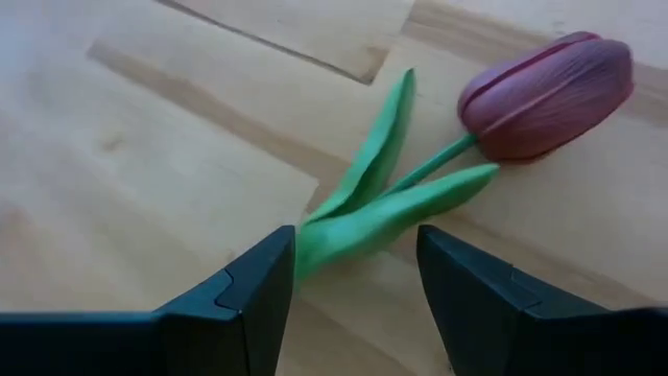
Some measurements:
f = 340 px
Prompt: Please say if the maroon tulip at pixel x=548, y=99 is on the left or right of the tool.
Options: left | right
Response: right

